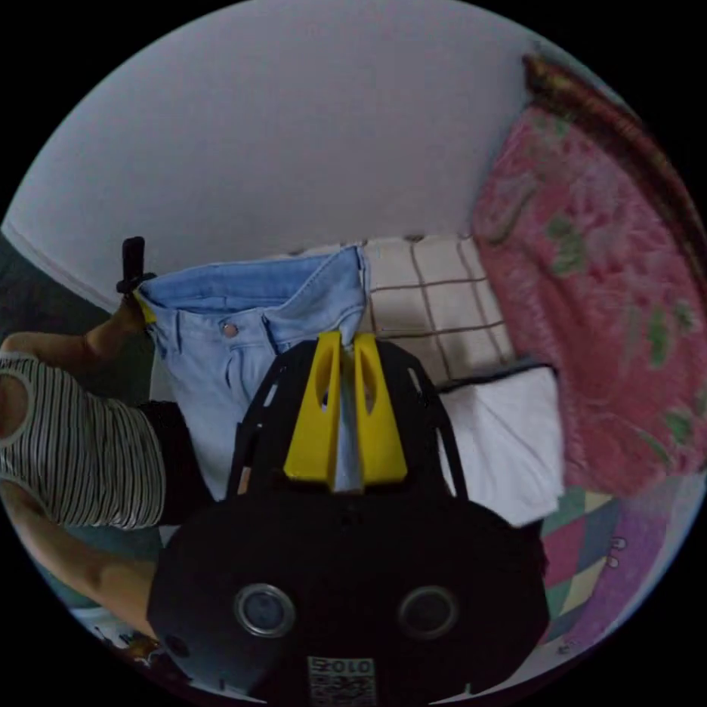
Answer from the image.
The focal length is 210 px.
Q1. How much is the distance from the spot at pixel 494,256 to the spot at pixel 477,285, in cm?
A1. 18.0

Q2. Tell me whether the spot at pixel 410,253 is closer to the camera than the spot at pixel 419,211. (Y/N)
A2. N

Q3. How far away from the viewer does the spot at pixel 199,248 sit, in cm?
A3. 73.6

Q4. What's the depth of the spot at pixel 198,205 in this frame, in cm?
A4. 54.2

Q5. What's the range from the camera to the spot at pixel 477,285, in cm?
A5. 85.1

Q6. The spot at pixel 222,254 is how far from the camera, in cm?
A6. 82.0

